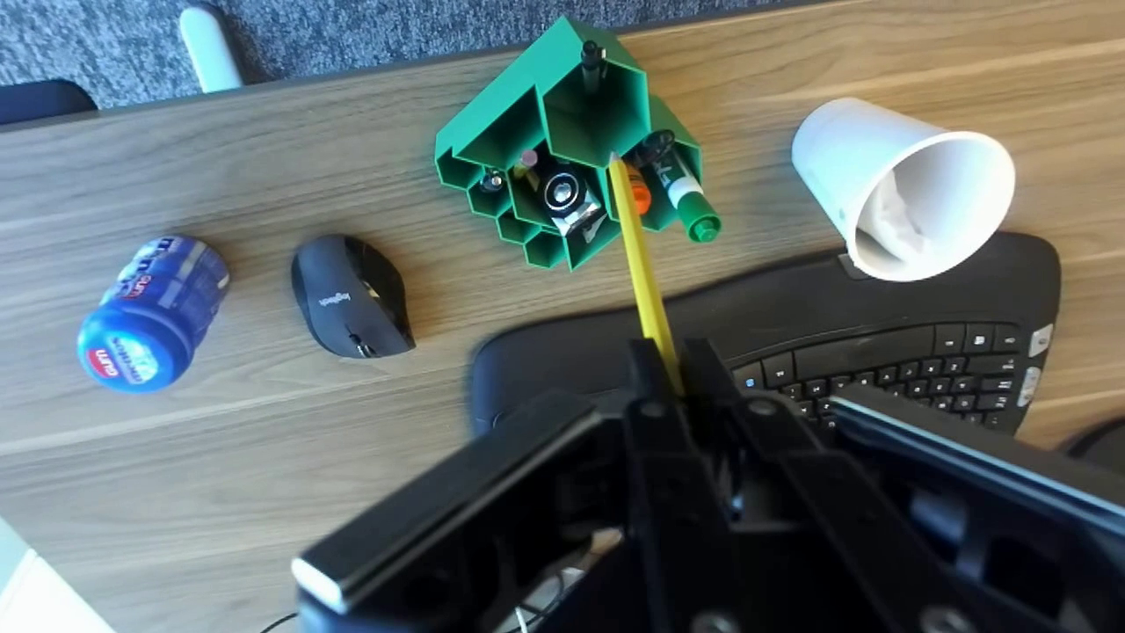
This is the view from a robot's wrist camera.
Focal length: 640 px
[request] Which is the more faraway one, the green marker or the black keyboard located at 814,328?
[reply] Probably the black keyboard.
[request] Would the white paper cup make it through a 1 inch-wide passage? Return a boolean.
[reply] false
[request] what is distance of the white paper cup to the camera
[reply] 14.4 inches or so.
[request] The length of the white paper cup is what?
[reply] Maybe 4.7 inches.
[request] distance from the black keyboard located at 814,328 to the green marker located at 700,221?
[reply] Just about 8.2 inches.
